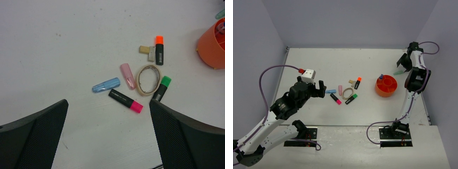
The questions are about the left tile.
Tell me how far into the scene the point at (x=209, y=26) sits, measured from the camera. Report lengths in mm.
531

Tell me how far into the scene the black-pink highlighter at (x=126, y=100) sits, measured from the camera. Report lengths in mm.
393

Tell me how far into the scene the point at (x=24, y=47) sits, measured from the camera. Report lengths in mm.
420

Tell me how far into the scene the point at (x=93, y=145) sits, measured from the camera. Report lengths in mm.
364

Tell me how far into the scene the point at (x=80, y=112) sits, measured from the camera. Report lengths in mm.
384

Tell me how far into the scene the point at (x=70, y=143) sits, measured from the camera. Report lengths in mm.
359

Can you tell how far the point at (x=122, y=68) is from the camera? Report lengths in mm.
428

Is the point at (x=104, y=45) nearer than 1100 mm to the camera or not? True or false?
True.

